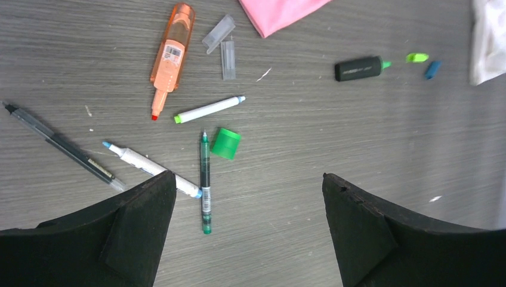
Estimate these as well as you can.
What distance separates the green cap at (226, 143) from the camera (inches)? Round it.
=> Its depth is about 11 in.
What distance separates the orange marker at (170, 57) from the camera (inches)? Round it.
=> Its depth is about 10 in.
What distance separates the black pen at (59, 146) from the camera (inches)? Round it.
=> Its depth is about 9 in.
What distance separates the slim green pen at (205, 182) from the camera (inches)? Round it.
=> Its depth is about 11 in.
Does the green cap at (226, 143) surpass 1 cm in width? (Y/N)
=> Y
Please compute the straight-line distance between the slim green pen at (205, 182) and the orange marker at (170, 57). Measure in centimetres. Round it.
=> Estimated: 14 cm.
